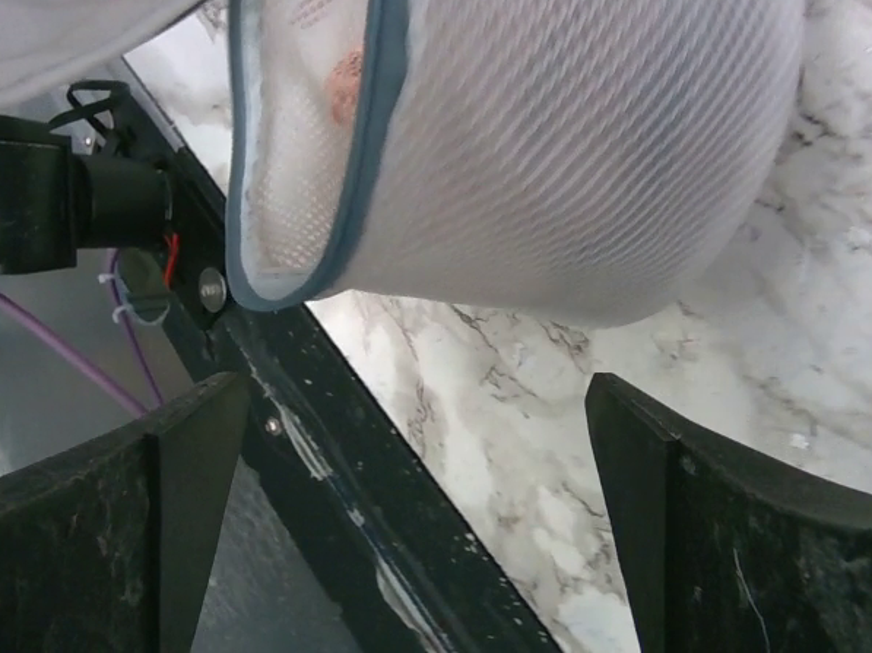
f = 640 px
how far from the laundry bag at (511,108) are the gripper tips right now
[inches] Approx. 2.6 inches.
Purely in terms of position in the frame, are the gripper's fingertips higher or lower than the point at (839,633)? Higher.
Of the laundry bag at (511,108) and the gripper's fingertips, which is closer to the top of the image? The laundry bag at (511,108).
